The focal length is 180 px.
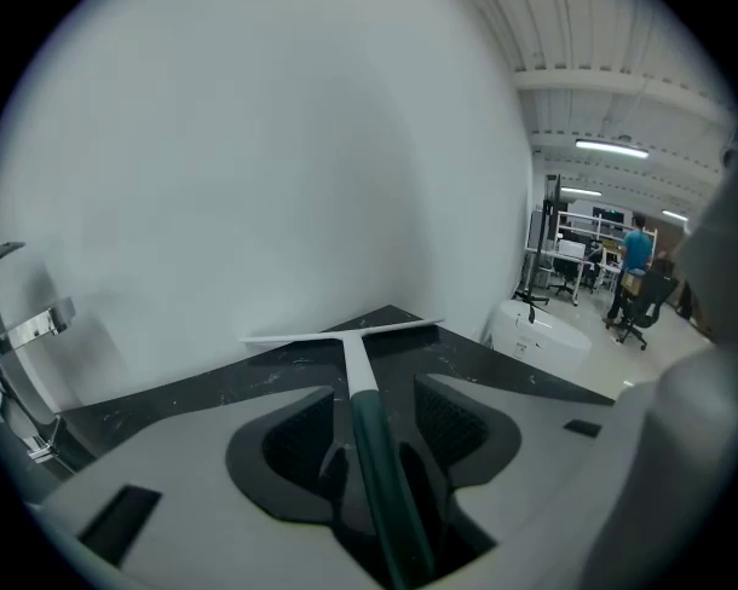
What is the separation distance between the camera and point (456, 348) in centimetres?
19.3

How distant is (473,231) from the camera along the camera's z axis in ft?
1.84

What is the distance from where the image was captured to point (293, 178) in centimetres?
17.4

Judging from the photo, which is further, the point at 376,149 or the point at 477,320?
the point at 477,320

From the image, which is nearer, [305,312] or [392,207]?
[305,312]

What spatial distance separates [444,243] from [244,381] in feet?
1.57

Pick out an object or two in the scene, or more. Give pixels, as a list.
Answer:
- squeegee (346,339)

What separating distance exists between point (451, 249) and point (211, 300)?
1.725ft

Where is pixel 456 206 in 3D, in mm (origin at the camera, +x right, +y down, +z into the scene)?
(237, -241, 436)

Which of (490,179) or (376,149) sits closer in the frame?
(376,149)

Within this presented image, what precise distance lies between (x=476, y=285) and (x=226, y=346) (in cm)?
84.9

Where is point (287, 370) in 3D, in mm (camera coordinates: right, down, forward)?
(-86, 80, 176)

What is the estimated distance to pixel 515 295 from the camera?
2.38 m

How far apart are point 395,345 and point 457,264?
43.6cm

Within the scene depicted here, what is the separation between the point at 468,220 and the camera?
0.51 metres

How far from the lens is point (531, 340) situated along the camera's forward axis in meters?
0.81

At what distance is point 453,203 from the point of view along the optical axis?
16.55 inches

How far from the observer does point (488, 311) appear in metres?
1.10
